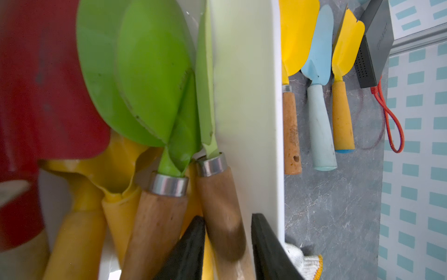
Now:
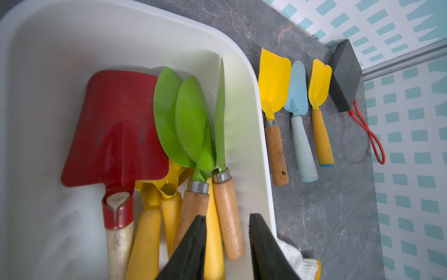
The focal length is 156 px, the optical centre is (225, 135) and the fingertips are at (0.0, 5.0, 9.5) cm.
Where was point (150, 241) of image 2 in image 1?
[73, 271]
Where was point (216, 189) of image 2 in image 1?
[202, 186]
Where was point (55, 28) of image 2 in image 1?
out of view
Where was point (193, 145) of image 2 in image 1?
[155, 110]
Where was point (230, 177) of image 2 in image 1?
[227, 167]
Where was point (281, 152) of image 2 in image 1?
[295, 131]
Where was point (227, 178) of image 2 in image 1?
[222, 169]
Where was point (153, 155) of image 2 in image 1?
[76, 117]
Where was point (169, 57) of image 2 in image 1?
out of view
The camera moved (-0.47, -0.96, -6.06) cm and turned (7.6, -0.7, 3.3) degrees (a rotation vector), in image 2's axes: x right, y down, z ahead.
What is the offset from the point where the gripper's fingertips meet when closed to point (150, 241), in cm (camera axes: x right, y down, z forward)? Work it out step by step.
In image 1: (73, 271)
Lens distortion: small
With the camera's turn undone = (73, 271) rotated by (-7.6, 0.7, -3.3) degrees = (65, 321)
Parallax in x = 65 - 150 = -85 px
Pixels from centre = 65 - 225 = -160 px
Depth = (focal length * move right - pixels from centre * move ahead) / parallax = (156 * (-0.47) - (-160) * (-6.06)) / (-85) = (-73.32 - 969.6) / (-85) = -1042.92 / (-85) = 12.3 cm
Right of the camera: about -5.9 cm
Down from the camera: about 7.8 cm
From the fingertips = (right, down, depth) - fingertips = (-5.9, 7.8, 12.3) - (0.0, 5.0, 9.5) = (-5.9, 2.8, 2.8) cm
Would the fingertips close on that exact spot? no
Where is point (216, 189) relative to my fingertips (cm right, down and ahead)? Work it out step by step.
In image 1: (202, 186)
Lens distortion: small, but non-square pixels can throw off triangulation
Depth by eye: about 14.5 cm
Right of the camera: about -0.9 cm
Down from the camera: about 4.7 cm
From the fingertips = (right, down, depth) - fingertips = (-0.9, 4.7, 14.5) - (0.0, 5.0, 9.5) = (-0.9, -0.3, 5.0) cm
Would the fingertips close on that exact spot? no
